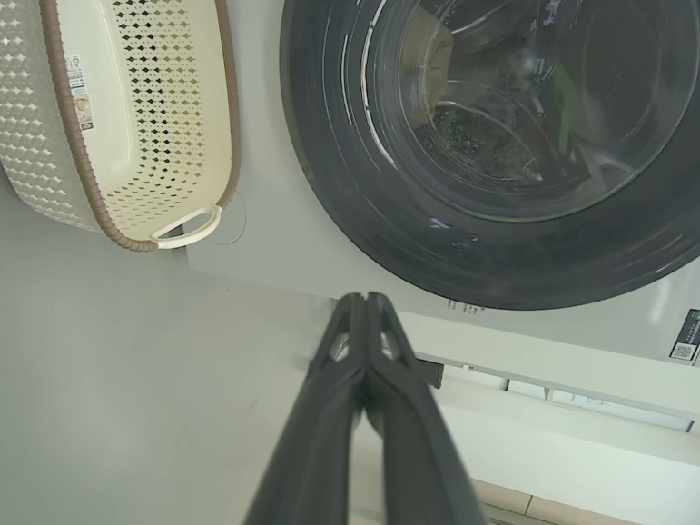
Prompt: What is the depth value of the spot at pixel (635,38)?
Response: 0.379 metres

Prompt: How far is the spot at pixel (300,265) from the spot at pixel (467,143)?
Response: 0.248 metres

Prompt: Is the spot at pixel (337,73) in front of the spot at pixel (300,265), as seen from the camera? Return a boolean.
Response: True

Prompt: How far from the camera would you say the spot at pixel (251,83) is?
Response: 0.482 metres

Prompt: Give the depth of the spot at pixel (467,143) relative to the camera.
Response: 0.473 metres

